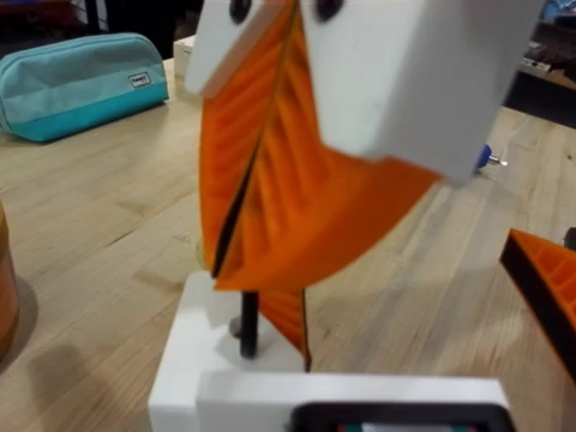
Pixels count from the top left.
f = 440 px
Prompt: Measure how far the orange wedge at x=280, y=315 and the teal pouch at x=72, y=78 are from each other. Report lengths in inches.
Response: ~20.0in

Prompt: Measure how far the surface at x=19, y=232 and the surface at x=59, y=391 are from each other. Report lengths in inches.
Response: ~6.9in

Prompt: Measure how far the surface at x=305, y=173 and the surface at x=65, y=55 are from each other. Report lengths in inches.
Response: ~20.1in

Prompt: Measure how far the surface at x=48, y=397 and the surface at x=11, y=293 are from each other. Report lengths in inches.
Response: ~2.8in

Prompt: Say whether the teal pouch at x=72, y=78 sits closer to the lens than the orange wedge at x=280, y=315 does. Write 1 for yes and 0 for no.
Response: 0

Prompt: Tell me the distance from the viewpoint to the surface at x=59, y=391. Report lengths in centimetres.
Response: ~28.6cm

